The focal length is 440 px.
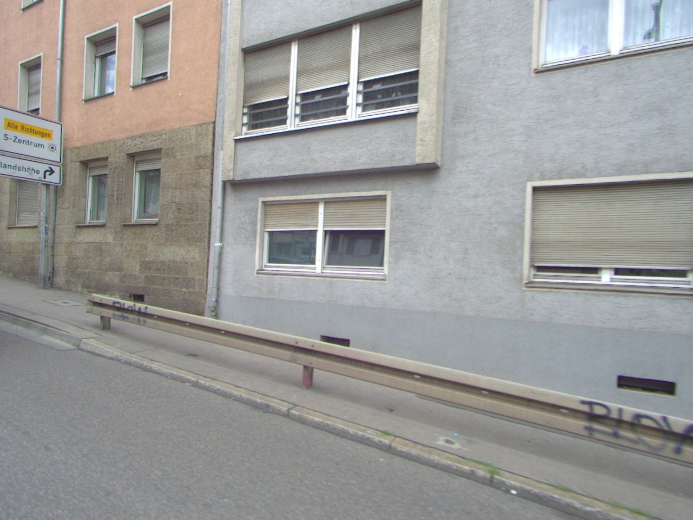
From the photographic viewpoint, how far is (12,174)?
10.0m

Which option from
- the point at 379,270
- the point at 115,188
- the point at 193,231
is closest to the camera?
the point at 379,270

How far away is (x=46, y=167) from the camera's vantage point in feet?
34.7

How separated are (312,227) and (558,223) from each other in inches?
147

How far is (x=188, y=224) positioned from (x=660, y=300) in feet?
25.5

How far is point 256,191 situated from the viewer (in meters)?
8.11

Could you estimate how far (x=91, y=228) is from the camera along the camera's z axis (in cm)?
1039

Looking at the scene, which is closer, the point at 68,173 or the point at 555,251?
the point at 555,251

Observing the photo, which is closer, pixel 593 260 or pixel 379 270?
pixel 593 260

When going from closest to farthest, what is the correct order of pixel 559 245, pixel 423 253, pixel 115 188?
1. pixel 559 245
2. pixel 423 253
3. pixel 115 188

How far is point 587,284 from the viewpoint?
5.60 meters

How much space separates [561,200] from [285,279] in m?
4.39

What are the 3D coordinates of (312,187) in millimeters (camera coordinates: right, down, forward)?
(-594, -1190, 7547)

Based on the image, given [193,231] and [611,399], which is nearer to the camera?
[611,399]

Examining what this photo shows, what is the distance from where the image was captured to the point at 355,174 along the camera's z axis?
7.17 m

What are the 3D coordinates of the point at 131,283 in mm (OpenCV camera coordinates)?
(-4791, 512, 9619)

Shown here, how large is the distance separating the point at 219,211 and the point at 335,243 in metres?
2.47

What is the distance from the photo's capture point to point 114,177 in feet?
32.9

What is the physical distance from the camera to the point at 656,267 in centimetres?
544

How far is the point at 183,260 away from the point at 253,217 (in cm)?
192

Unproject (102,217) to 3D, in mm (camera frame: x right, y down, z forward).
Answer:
(-6304, -1058, 11182)

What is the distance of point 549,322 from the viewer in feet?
18.8

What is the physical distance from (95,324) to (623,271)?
780 centimetres
